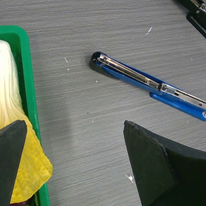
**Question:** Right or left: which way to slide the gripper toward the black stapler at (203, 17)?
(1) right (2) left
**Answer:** 1

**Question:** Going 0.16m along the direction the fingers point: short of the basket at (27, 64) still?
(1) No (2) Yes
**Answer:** 1

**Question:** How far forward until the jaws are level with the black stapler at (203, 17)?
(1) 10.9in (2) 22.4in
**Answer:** 1

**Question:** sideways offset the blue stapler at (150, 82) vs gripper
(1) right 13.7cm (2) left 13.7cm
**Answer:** 1

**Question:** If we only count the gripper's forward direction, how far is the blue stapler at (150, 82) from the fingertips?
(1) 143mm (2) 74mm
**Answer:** 1

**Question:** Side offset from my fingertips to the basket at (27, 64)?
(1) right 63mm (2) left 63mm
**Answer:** 2

